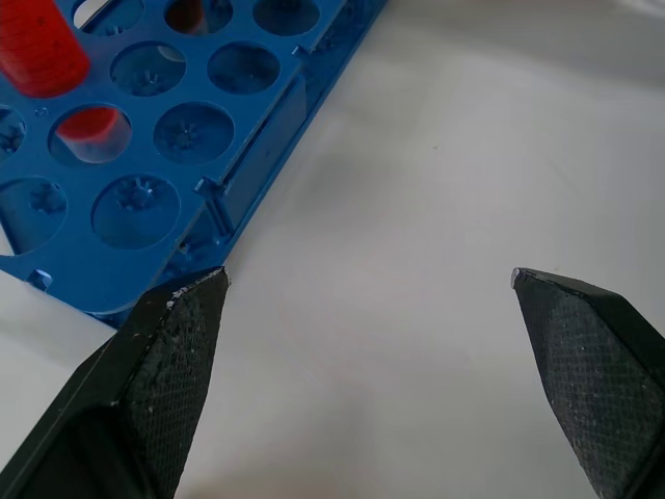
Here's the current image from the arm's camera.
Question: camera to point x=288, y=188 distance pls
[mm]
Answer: It's roughly 191 millimetres from the lens.

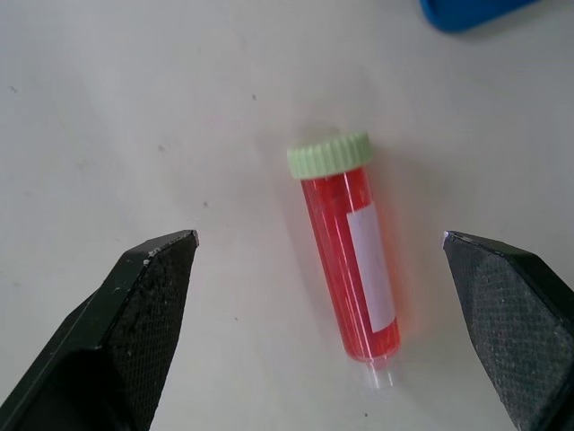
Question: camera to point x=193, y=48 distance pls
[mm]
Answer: It's roughly 145 millimetres from the lens.

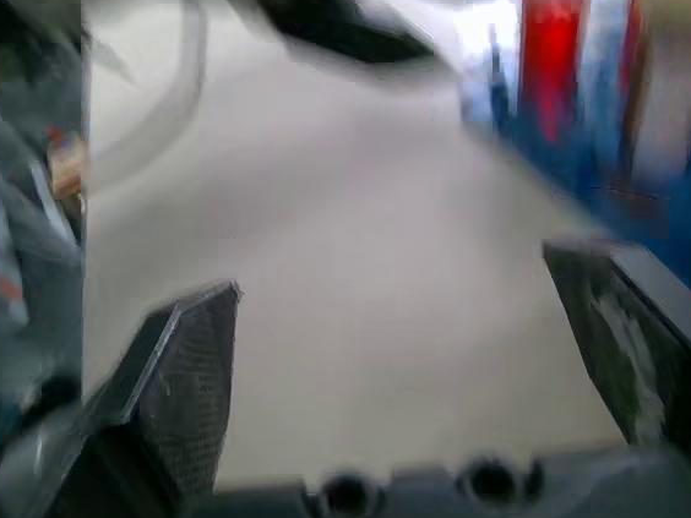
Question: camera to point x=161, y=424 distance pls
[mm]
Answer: It's roughly 67 millimetres from the lens.

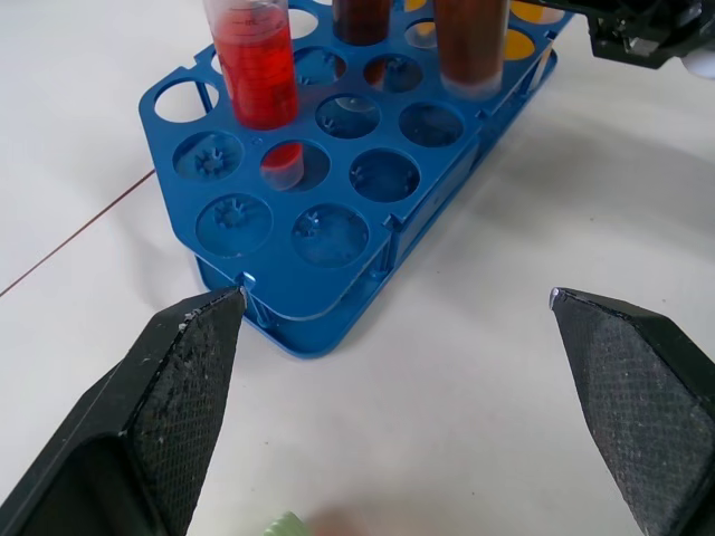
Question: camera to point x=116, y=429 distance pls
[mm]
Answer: It's roughly 56 millimetres from the lens.

